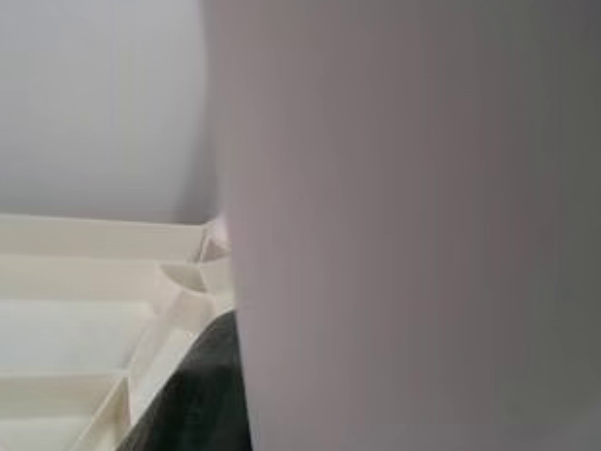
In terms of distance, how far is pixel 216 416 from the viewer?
0.065 metres

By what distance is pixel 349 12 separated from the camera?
0.051 metres

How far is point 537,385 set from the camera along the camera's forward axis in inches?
2.26

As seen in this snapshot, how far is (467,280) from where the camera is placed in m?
0.055

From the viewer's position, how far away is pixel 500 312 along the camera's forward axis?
0.055 m

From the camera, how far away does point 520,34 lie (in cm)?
4.7

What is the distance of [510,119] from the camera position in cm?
4.9

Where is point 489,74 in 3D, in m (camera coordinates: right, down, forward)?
(0.012, -0.009, 0.049)

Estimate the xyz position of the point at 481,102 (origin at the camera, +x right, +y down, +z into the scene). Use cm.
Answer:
(1.2, -0.8, 4.9)

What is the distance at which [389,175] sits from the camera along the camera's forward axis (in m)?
0.054

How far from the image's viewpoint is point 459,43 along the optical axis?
48mm

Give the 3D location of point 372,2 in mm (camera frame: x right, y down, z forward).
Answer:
(5, -14, 50)
